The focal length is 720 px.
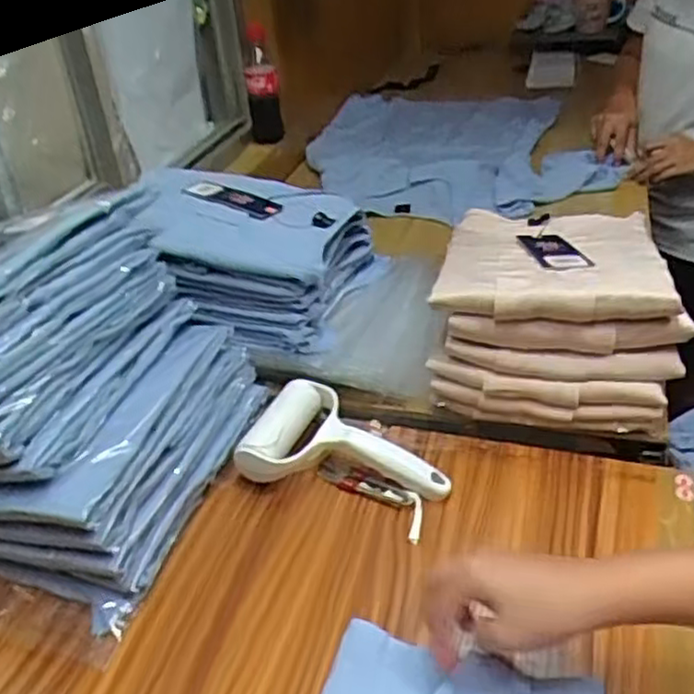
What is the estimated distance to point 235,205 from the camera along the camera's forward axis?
821mm

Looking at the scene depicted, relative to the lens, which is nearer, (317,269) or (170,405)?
(170,405)

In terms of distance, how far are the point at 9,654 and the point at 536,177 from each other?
1.00m

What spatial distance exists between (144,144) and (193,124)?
143 mm

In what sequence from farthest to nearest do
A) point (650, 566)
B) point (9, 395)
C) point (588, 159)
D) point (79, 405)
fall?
point (588, 159)
point (79, 405)
point (9, 395)
point (650, 566)

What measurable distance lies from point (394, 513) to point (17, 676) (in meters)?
0.32

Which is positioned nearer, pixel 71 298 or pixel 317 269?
pixel 71 298

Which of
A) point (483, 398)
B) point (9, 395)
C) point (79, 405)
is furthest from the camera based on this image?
point (483, 398)

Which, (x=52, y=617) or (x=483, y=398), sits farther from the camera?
(x=483, y=398)

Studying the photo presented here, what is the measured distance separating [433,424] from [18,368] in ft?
1.29

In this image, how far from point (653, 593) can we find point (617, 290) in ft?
0.92

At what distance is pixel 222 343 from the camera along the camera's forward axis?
0.71 m

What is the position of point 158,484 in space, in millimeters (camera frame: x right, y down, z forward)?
(-158, 115, 606)

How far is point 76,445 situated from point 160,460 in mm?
71

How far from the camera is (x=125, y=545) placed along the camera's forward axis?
567 millimetres

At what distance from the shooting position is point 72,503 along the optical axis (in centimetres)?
53.3

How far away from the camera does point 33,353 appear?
55.2cm

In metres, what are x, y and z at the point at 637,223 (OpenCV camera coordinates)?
(0.319, -0.136, 0.793)

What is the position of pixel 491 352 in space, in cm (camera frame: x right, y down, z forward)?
(13.2, 0.5, 66.0)

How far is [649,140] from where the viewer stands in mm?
1222

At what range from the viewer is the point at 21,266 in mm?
564

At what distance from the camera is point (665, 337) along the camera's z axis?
635mm

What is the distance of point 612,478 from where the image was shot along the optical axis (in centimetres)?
65.6
